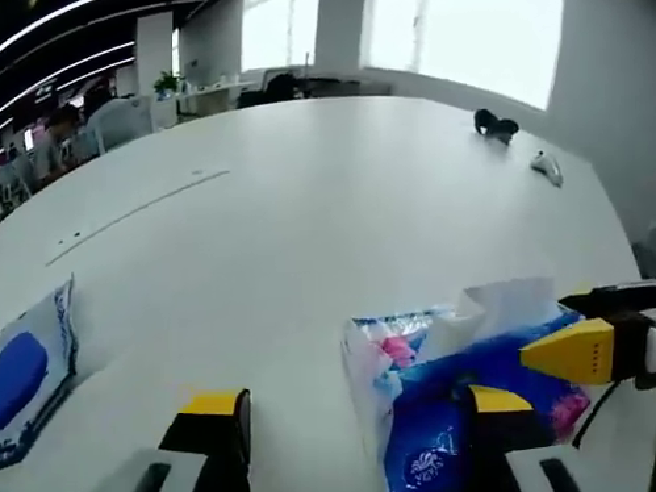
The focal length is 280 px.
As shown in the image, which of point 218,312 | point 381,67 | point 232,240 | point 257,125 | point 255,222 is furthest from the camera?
point 381,67

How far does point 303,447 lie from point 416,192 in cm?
29.6

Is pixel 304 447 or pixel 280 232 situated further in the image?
pixel 280 232

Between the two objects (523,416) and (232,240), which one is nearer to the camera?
(523,416)

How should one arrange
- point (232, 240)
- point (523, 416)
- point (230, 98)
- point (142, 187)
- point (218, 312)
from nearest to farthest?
point (523, 416) → point (218, 312) → point (232, 240) → point (142, 187) → point (230, 98)

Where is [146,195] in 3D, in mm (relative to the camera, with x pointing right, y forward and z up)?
(-255, 328, 77)

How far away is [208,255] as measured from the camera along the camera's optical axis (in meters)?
0.220

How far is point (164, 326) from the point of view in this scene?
0.160 m

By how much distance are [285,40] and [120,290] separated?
12.436 ft

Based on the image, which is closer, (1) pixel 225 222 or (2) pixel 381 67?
(1) pixel 225 222

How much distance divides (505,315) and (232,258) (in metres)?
0.197

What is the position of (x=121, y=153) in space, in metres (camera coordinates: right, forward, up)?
(-0.552, 0.564, 0.262)

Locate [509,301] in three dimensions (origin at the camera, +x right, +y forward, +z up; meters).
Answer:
(0.094, 0.120, -0.027)

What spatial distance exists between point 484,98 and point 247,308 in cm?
229.8

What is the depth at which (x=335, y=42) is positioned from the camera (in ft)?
7.706

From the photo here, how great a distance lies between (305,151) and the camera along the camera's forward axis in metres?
0.438

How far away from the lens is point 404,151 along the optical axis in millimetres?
461

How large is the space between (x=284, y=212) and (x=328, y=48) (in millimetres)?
3020

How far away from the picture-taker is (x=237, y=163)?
39.8cm

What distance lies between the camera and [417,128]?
0.658m

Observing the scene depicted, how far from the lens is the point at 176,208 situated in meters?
0.291

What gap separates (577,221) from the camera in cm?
31.9

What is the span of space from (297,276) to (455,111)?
4.460ft
